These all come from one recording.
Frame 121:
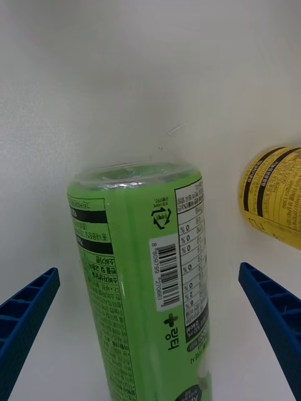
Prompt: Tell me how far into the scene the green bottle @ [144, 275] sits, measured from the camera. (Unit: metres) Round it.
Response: 0.10 m

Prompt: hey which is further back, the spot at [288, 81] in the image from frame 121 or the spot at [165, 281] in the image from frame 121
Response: The spot at [288, 81] in the image from frame 121

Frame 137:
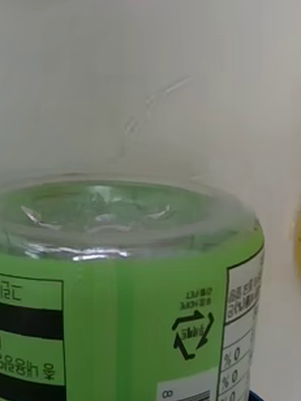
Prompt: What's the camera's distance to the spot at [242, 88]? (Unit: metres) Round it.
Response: 0.16 m

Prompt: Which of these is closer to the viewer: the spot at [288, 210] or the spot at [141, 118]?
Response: The spot at [141, 118]

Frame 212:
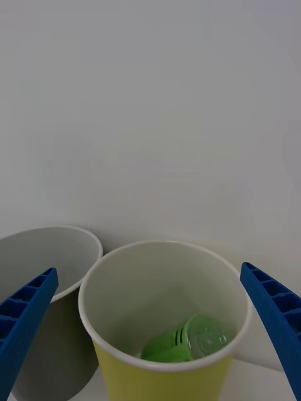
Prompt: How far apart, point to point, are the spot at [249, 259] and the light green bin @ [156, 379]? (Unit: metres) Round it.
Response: 0.22 m

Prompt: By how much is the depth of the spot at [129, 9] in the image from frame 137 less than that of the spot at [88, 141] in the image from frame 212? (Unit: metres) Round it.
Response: 0.25 m

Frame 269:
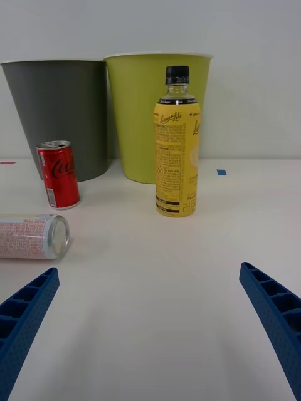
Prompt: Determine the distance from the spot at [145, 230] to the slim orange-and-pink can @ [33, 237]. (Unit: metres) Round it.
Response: 0.14 m

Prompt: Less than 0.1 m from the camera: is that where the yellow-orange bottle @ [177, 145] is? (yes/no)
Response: No

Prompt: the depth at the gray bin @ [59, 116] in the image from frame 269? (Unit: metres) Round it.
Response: 0.45 m

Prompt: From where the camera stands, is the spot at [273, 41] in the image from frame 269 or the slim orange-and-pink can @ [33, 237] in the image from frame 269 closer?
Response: The slim orange-and-pink can @ [33, 237] in the image from frame 269

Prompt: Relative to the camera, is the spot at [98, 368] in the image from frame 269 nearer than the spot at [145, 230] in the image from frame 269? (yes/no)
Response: Yes

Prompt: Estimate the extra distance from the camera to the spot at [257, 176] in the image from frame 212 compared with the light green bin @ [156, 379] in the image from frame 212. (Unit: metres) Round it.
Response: 0.10 m

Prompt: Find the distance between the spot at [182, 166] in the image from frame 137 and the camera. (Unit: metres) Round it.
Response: 0.16 m

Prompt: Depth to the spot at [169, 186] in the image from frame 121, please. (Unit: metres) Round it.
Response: 0.09 m

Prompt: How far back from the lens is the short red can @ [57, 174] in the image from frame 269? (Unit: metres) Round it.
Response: 0.38 m

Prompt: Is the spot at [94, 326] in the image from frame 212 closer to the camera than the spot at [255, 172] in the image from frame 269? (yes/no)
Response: Yes

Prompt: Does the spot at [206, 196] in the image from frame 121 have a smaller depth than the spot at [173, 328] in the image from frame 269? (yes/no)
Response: Yes

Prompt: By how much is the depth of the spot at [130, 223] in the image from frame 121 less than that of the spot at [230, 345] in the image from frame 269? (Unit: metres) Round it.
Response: 0.10 m

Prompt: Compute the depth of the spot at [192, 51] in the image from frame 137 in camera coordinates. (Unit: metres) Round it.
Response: 0.15 m

